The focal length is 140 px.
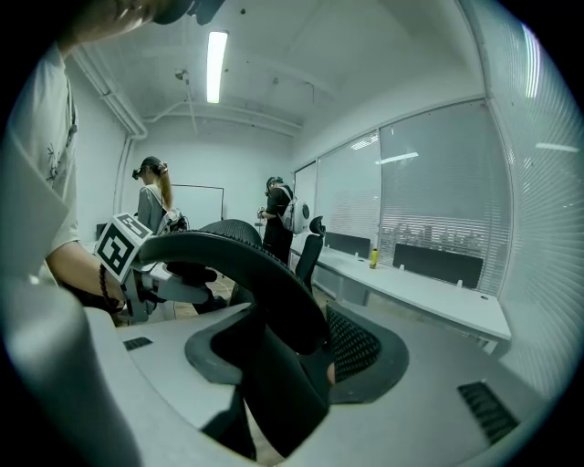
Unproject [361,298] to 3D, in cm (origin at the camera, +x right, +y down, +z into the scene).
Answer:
(85.1, 81.6, 153.2)

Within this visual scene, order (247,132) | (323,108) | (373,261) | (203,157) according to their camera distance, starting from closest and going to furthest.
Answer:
(373,261)
(323,108)
(203,157)
(247,132)

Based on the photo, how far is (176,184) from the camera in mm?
2052

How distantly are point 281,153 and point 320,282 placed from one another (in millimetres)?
3112

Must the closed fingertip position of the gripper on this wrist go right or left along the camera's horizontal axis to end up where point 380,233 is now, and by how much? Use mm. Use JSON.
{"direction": "right", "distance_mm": 978}

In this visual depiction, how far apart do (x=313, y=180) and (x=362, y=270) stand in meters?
2.000

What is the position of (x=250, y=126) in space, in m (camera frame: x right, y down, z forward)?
(-1.057, -2.625, 2.785)

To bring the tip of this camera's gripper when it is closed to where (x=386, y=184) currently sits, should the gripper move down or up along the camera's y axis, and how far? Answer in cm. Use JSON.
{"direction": "up", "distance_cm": 59.7}

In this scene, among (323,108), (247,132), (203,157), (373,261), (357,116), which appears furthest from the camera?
(247,132)

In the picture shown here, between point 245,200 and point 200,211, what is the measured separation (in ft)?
3.232

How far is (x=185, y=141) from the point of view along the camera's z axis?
7.268ft

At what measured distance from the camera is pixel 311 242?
4.479ft

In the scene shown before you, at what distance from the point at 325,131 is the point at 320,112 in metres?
0.563

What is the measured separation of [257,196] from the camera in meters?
3.057

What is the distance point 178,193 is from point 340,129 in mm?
3073

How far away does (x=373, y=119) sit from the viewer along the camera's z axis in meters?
1.341

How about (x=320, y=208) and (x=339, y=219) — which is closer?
(x=339, y=219)

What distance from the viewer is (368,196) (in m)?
1.537

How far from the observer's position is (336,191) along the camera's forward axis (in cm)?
202.8

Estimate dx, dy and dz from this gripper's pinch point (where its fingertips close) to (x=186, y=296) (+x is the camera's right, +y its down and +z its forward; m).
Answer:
(-0.132, 0.029, 0.037)

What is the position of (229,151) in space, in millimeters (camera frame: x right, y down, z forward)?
(-1447, -1845, 2674)

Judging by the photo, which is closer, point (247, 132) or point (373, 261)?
point (373, 261)

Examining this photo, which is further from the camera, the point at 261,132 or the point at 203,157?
the point at 261,132

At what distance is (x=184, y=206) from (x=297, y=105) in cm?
305.9

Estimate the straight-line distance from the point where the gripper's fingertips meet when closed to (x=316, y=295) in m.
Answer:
2.306

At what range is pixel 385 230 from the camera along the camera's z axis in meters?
1.343

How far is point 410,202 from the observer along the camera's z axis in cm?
109.6
